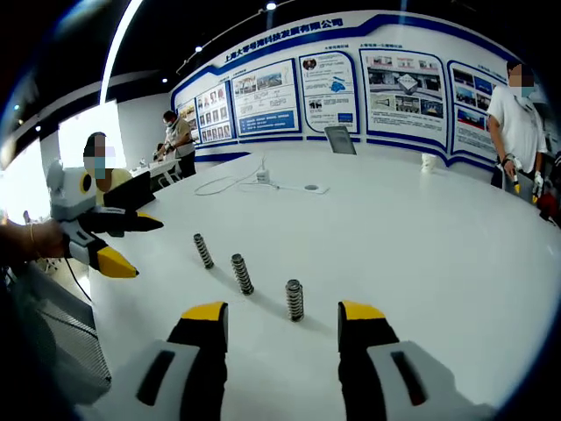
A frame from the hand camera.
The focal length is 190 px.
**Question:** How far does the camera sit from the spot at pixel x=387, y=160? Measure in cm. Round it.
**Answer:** It's about 82cm away.

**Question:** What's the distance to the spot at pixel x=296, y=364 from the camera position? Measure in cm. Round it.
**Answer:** The camera is 13cm from the spot at pixel x=296, y=364.

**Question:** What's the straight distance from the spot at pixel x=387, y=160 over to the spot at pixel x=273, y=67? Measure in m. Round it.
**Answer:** approx 2.18m

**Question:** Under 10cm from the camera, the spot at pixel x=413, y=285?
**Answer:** No.

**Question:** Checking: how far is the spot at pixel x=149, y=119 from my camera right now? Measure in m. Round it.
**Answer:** 3.15m or so.

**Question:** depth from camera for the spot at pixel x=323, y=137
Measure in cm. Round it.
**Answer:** Roughly 211cm from the viewpoint.

